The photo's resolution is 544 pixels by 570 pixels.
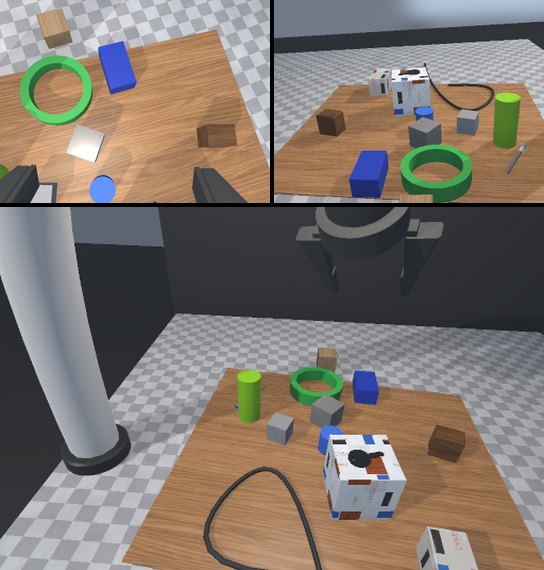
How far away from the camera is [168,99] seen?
1.234ft

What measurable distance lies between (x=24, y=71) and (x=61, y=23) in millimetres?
92

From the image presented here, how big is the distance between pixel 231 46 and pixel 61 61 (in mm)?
281

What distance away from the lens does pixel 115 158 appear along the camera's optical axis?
34.5 centimetres

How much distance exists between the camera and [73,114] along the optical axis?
0.329 meters

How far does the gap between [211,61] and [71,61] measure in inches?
8.87

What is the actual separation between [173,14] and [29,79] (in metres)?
0.259

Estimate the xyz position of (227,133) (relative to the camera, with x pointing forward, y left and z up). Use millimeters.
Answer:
(332, -126, -44)

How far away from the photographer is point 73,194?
327 millimetres

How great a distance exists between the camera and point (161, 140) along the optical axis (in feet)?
1.179

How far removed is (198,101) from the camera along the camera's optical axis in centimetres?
38.1

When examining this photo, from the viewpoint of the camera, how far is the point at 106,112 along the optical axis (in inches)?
14.15

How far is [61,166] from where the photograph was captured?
0.334 meters

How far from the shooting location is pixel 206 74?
394mm

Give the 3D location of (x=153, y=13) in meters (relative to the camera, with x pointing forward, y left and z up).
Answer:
(0.411, -0.031, 0.151)

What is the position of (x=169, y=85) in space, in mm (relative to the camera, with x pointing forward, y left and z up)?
(382, -54, 25)

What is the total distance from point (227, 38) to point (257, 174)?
224 mm
